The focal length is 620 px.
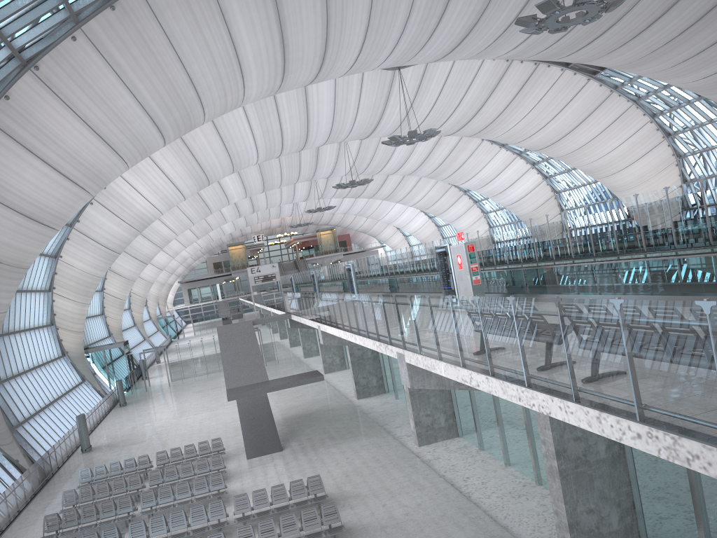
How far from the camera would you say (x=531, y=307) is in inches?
263

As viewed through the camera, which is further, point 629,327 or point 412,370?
point 412,370

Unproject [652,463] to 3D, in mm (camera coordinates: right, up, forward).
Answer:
(5746, -3792, 12119)

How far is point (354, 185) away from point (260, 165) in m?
9.39

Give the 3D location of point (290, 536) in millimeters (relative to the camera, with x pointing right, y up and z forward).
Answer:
(-1799, -7040, 16365)

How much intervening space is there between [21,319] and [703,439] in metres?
37.6

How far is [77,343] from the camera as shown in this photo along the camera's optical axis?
43638 mm

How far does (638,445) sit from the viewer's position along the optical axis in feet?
17.4

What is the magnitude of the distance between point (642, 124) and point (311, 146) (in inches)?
1026

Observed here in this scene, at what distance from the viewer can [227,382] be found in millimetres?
24427

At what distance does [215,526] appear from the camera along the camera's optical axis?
55.5 feet

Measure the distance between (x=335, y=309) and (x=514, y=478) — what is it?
23.2 ft

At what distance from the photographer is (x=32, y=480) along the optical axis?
25.1 m

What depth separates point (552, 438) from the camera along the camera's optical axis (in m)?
12.5

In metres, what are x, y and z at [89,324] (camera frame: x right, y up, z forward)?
(-23.09, -4.79, 53.40)

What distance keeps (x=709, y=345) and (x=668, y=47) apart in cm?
3479

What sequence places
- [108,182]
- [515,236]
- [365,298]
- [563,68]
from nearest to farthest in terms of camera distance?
[365,298], [515,236], [108,182], [563,68]

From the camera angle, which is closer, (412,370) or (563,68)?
(412,370)

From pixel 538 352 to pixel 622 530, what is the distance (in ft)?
27.4

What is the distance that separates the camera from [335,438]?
25101 millimetres

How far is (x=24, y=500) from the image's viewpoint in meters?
23.8

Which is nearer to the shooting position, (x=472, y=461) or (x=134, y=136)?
(x=472, y=461)

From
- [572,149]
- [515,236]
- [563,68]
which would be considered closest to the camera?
[515,236]
